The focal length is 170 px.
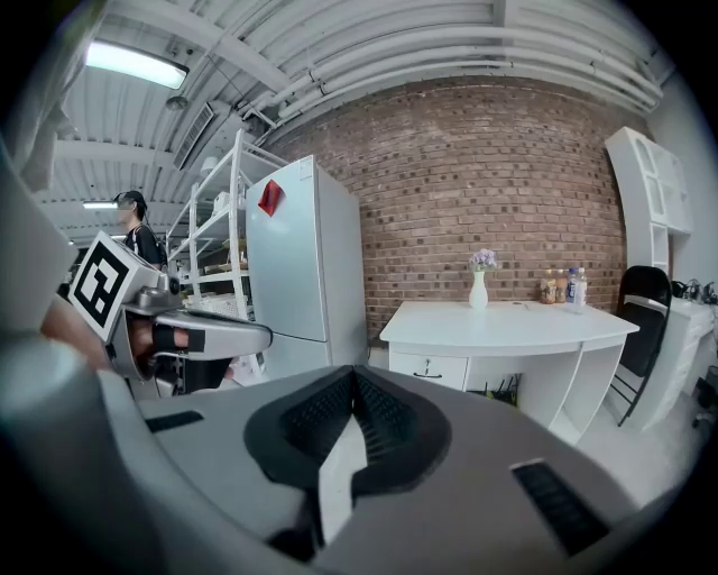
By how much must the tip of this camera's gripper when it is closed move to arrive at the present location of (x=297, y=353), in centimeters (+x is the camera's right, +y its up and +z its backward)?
(-28.6, -28.9, -70.6)

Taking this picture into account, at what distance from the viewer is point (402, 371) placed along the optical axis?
2.163ft

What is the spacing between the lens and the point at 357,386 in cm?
9.6

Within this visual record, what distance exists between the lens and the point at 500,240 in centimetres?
85.0

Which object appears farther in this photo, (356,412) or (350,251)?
(350,251)

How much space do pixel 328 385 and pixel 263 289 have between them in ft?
3.001

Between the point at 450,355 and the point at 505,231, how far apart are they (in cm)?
86.7

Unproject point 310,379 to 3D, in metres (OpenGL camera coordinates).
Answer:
(-0.024, -0.050, -0.084)

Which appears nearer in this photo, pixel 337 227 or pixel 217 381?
pixel 217 381

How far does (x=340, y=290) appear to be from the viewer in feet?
2.886

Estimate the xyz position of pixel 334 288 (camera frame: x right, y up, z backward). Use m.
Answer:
(-0.100, -0.010, -0.825)

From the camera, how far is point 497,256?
0.872m

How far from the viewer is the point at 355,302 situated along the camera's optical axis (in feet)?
3.456

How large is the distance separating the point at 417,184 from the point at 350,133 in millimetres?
760

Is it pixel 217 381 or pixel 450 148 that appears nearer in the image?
pixel 217 381

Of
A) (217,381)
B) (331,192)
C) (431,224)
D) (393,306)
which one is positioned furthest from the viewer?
(393,306)

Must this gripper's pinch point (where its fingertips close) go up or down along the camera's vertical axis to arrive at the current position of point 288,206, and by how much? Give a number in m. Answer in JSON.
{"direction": "up", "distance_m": 0.420}

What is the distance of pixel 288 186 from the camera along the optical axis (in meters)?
0.698

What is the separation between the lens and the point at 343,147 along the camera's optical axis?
46.48 inches

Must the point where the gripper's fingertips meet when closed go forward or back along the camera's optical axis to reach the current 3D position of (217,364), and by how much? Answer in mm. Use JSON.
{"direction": "forward", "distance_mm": 27}

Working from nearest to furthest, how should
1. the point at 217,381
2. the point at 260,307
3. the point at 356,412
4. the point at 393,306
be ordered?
1. the point at 356,412
2. the point at 217,381
3. the point at 260,307
4. the point at 393,306

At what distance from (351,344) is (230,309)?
0.959 m

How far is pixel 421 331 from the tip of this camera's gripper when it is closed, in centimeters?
60.1

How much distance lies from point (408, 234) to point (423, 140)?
2.295 feet

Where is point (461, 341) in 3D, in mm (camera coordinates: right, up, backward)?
(361, -190, -509)

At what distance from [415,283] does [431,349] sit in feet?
1.935

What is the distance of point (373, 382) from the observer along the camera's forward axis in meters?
0.081
